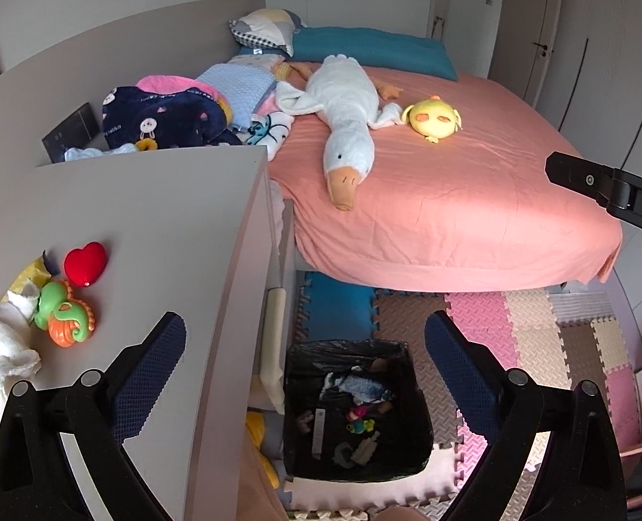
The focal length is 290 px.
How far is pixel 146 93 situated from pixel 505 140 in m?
1.303

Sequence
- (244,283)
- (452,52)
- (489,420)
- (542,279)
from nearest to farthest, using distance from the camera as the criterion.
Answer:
(489,420), (244,283), (542,279), (452,52)

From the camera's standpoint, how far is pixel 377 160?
32.34 inches

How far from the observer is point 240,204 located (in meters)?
0.282

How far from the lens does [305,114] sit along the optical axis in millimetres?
973

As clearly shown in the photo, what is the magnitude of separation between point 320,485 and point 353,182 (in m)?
0.853

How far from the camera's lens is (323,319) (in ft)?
3.361

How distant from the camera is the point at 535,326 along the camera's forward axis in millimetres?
979

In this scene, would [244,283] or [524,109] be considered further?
[524,109]

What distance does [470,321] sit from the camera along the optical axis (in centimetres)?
100.5

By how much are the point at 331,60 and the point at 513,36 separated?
7.906ft

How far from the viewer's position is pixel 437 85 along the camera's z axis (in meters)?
1.383

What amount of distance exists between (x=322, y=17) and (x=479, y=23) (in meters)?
2.438

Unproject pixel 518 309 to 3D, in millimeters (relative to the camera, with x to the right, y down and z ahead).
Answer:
(834, 222, 1031)

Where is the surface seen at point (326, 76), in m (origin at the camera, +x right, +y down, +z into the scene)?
(0.026, -0.662, 0.915)

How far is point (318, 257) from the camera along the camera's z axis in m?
0.912

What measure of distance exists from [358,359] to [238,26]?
5.768 ft

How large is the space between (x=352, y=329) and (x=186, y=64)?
120.8 centimetres

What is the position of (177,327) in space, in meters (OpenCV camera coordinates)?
(-0.053, 0.026, 0.099)

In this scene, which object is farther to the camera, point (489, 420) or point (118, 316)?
point (118, 316)

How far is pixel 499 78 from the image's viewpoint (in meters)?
2.228

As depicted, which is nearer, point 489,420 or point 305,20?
point 489,420

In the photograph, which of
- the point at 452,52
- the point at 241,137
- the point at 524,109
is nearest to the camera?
the point at 241,137
